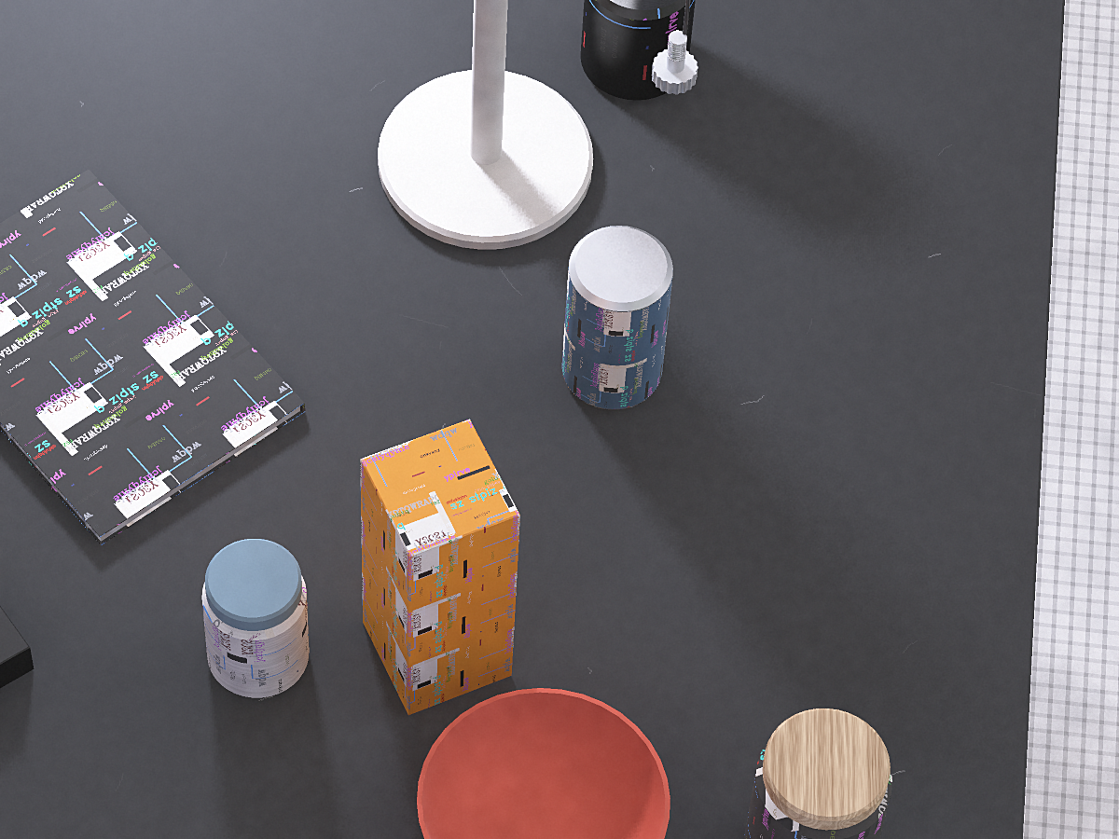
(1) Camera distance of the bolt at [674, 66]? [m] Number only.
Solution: 2.34
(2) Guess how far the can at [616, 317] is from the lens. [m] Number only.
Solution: 2.32
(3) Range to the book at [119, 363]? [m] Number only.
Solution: 2.41
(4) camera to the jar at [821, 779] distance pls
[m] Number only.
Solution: 2.13
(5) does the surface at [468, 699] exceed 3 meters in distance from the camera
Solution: no
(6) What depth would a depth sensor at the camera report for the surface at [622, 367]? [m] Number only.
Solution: 2.37
